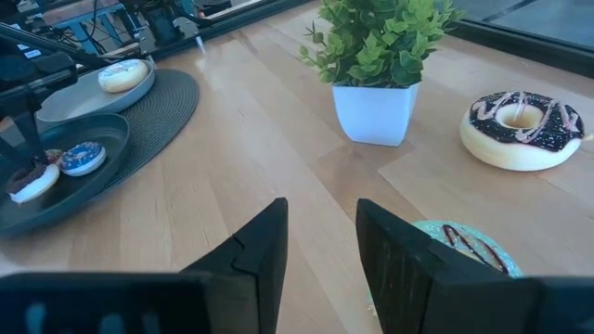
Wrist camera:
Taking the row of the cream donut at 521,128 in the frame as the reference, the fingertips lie below it.
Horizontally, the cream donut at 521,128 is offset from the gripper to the right.
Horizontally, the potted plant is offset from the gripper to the right.
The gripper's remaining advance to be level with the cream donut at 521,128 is 13 cm.
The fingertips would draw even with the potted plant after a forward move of 14 cm.
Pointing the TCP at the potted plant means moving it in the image up.
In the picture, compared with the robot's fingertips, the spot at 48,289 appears lower.
